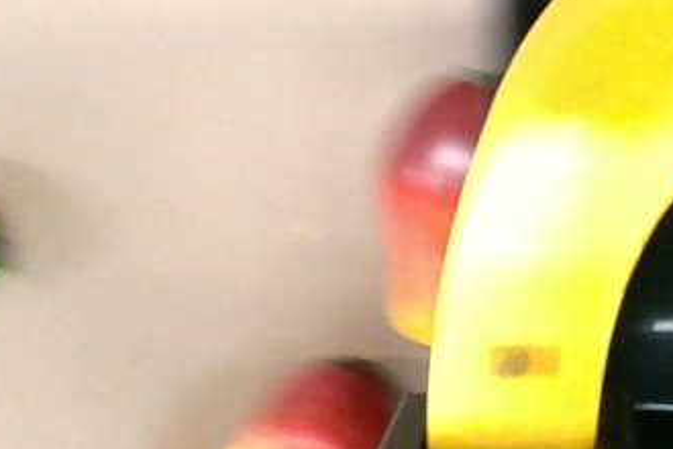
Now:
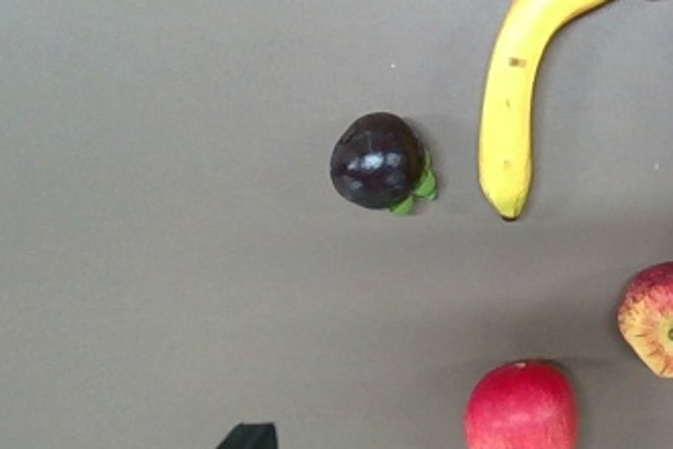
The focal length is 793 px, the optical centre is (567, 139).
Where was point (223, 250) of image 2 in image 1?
out of view
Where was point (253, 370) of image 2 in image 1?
out of view
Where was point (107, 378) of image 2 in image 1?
out of view
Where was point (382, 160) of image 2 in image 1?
out of view
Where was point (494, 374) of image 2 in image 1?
out of view
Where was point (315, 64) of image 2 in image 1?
out of view
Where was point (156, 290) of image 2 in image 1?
out of view
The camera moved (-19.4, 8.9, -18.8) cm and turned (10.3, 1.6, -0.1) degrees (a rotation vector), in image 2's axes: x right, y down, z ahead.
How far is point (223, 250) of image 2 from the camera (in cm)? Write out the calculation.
Same point in image 1: out of view, so can't triangulate
Estimated depth ≈ 55.9 cm
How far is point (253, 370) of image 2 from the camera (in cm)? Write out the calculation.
Same point in image 1: out of view, so can't triangulate
Estimated depth ≈ 56.9 cm
